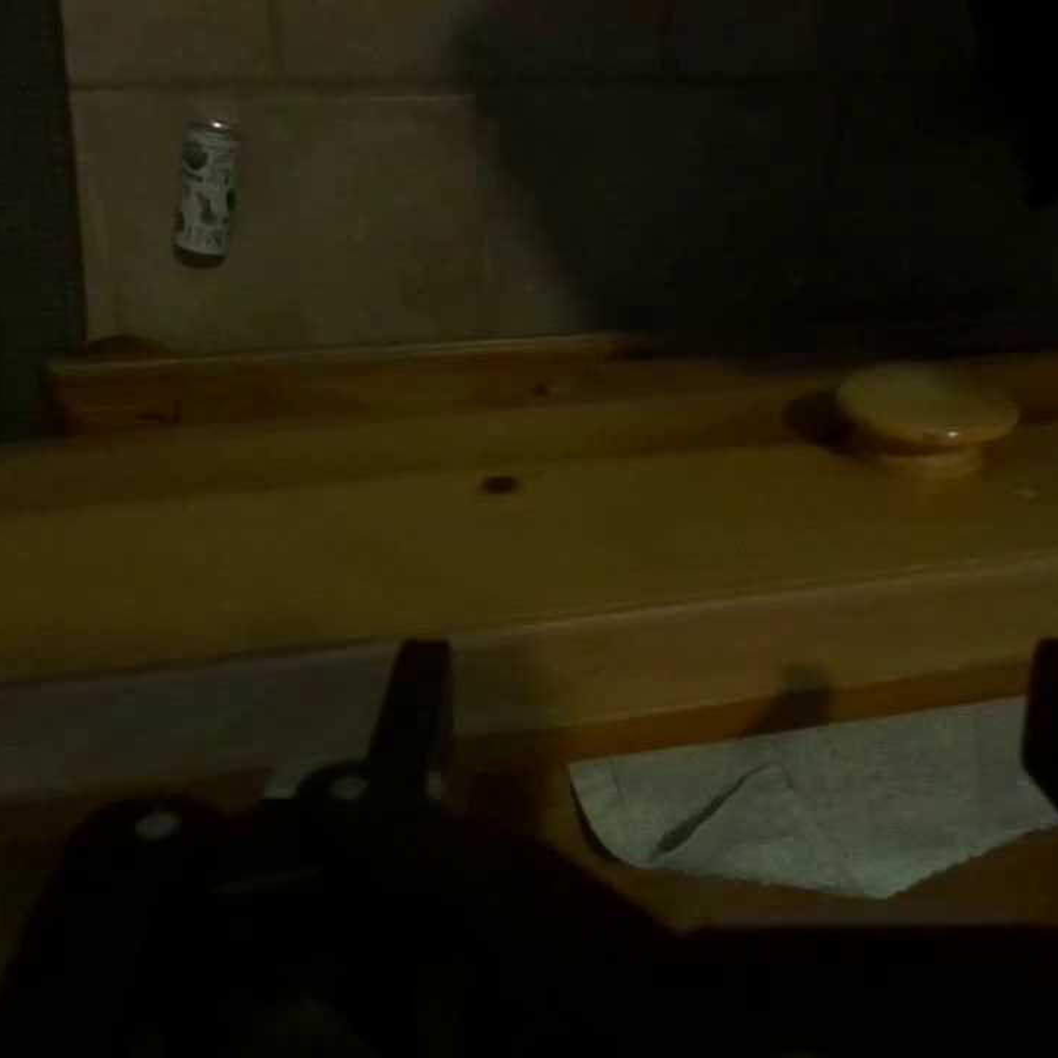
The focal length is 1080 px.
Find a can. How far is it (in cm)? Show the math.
Position in the image: (204, 191)
Edge pixels: (201, 258), (213, 119)
Size in the image = sqrt((213 - 201)^2 + (258 - 119)^2) = 140 px
True size ≈ 10.6 cm
Depth = focal length * true size / size in the image = 1080 * 10.6 / 140 = 81.8 cm
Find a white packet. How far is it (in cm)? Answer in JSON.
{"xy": [844, 801], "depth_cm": 43.3}
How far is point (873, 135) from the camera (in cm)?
91.5
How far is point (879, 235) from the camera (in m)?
0.96
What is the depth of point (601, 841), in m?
0.41
